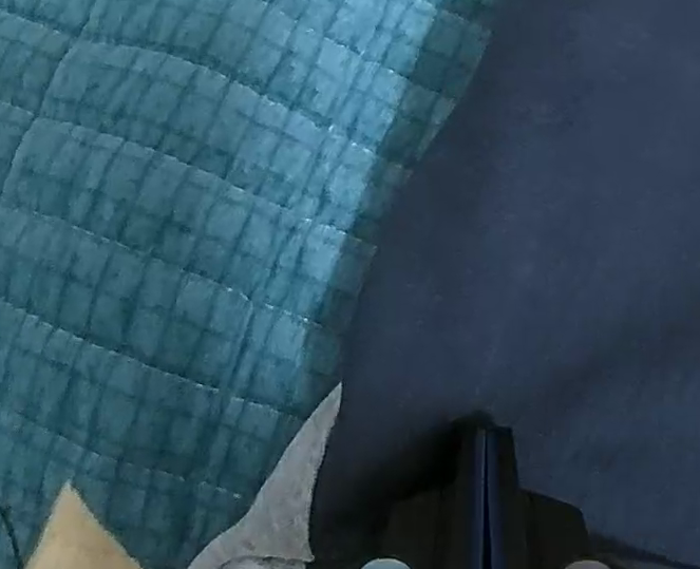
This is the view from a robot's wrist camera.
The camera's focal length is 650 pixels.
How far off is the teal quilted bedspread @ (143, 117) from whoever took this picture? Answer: 142 mm
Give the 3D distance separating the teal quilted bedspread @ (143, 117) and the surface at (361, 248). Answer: 59 mm
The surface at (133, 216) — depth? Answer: 141 mm
